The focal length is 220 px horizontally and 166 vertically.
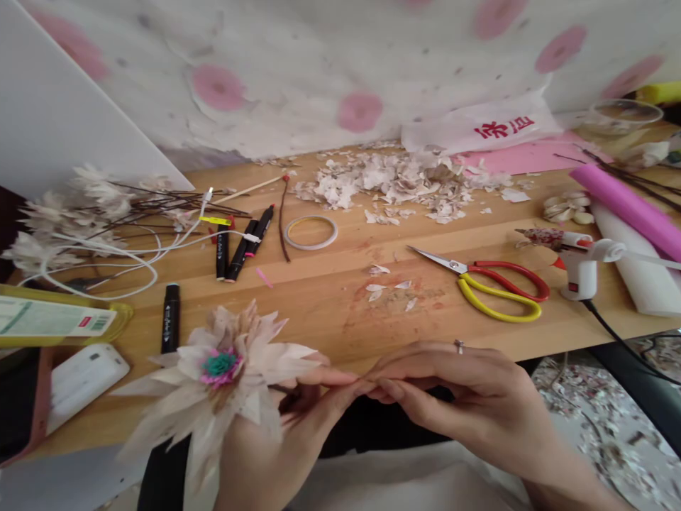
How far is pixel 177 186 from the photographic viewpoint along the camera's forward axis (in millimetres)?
454

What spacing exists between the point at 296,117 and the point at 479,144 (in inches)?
14.12

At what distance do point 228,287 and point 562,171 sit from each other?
2.158 ft

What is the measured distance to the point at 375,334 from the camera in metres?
0.28

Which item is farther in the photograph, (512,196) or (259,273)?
(512,196)

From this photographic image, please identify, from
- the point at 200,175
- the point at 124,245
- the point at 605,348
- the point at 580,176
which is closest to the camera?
the point at 605,348

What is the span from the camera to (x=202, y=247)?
0.39 metres

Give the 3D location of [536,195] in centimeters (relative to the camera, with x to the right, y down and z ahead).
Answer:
(35.0, -14.2, 39.6)

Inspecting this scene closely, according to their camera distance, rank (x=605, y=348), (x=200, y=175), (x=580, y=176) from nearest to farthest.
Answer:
(x=605, y=348), (x=580, y=176), (x=200, y=175)

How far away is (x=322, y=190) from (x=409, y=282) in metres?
0.26

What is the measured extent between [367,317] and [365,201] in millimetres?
266

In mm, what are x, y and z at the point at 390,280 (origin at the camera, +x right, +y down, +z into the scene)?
(73, 48, 323)

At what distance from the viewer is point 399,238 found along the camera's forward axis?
0.37 m

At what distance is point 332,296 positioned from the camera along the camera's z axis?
0.32 m

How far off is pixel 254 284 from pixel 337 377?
237mm

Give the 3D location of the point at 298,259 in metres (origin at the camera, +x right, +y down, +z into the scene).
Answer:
(-0.066, 0.009, 0.356)

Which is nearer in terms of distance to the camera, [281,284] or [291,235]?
[281,284]

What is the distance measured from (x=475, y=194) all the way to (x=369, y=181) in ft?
0.64

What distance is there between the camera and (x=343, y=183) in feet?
1.41

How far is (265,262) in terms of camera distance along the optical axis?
0.36 metres

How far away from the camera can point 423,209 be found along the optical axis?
394mm

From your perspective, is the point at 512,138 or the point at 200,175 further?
the point at 200,175

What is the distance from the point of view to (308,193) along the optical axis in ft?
1.37
